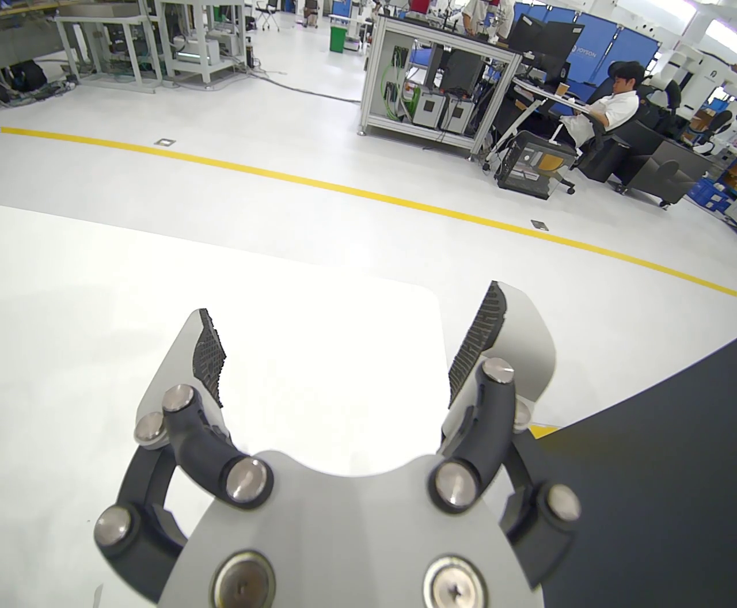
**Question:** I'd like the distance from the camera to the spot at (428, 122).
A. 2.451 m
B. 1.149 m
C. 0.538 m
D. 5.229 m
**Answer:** A

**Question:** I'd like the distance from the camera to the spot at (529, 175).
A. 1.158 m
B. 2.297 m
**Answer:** B

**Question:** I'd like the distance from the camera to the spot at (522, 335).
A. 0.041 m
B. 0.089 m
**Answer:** B

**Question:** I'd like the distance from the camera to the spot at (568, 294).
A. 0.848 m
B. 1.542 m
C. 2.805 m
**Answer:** B

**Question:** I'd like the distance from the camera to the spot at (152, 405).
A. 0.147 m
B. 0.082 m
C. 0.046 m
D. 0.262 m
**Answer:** B

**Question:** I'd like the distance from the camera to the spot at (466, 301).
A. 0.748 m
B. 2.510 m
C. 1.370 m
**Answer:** C

